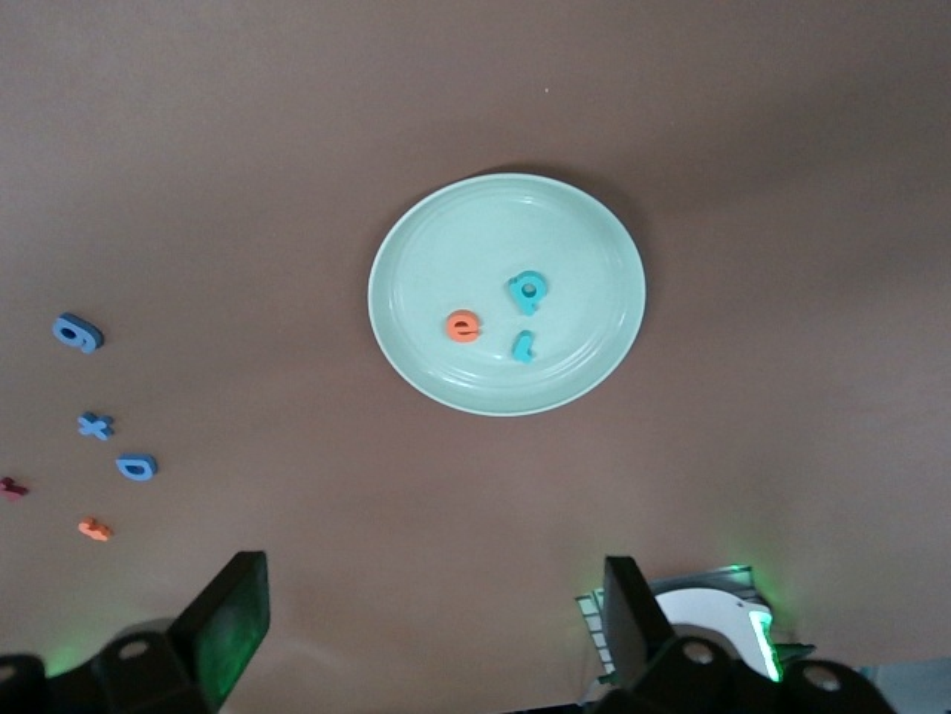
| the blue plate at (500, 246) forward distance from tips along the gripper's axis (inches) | 10 |
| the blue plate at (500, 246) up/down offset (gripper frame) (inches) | up by 4 |
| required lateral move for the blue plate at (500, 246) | right |
